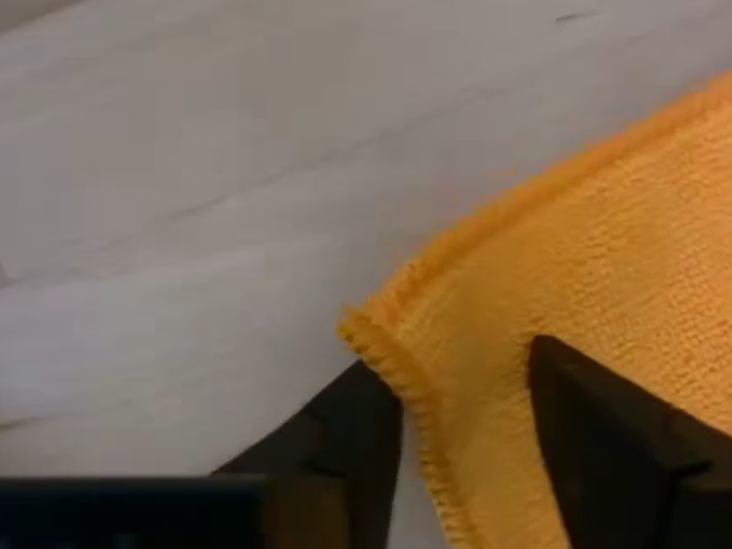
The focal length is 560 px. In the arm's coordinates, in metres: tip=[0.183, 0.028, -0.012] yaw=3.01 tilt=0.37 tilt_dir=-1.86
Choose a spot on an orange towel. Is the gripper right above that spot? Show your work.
Orange towel: pixel (727, 249)
Going straight down, the gripper lands at: (460, 367)
Offset right in the image ≈ 0.051 m
Offset up in the image ≈ 0.023 m
Image right, in the arm's axes = (cos(yaw), sin(yaw)) = (cos(3.01), sin(3.01)) = (-0.991, 0.131)
Image up, in the arm's axes = (-sin(yaw), cos(yaw)) = (-0.131, -0.991)
Move = offset right × image right + offset up × image up = 0.051 × (-0.991, 0.131) + 0.023 × (-0.131, -0.991) = (-0.054, -0.016) m
Goal = tip + move = (0.183, 0.028) + (-0.054, -0.016) = (0.129, 0.012) m
Length of the move = √((-0.054)² + (-0.016)²) = 0.056 m
Lined up (within 0.02 m)? 0.056 ≥ 0.02, so no
